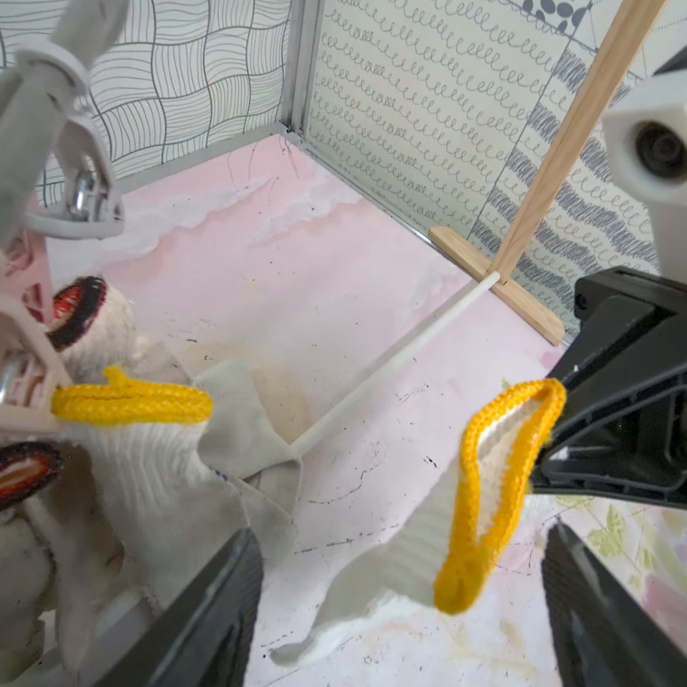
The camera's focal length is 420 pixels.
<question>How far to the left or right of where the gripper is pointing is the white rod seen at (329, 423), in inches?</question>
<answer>2.5 to the left</answer>
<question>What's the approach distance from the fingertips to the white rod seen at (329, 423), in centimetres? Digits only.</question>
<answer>22.5</answer>
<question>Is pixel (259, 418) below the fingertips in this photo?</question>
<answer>no</answer>
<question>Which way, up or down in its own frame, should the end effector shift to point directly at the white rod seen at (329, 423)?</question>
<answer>down</answer>
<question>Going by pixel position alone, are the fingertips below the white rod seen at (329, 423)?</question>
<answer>yes</answer>
